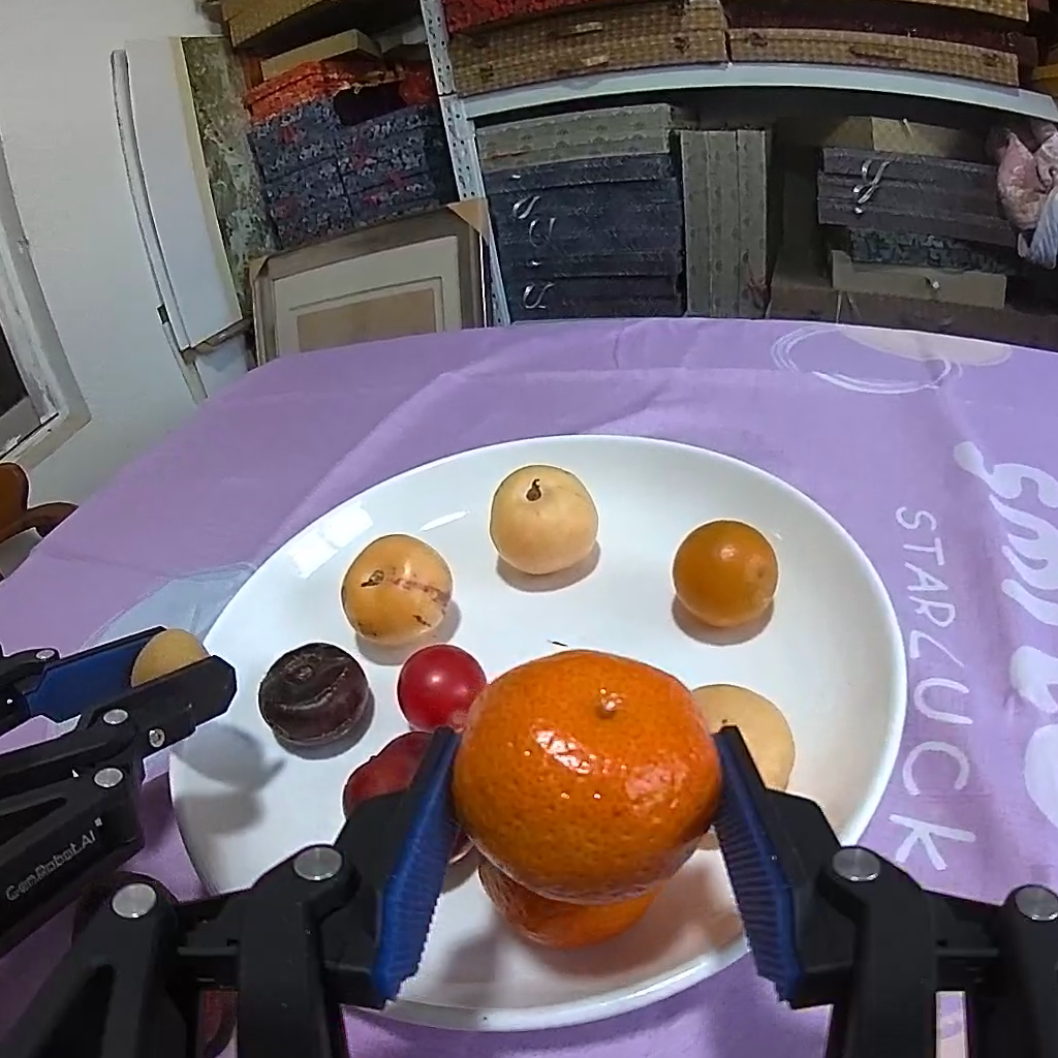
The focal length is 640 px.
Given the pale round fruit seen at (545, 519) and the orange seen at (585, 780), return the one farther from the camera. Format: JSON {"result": "pale round fruit"}
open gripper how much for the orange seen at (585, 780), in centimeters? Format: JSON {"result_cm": 4.5}
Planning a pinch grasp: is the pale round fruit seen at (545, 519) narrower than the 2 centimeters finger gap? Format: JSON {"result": false}
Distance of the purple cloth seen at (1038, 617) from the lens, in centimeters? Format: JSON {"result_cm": 22.1}
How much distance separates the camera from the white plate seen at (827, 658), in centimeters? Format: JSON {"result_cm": 20.4}
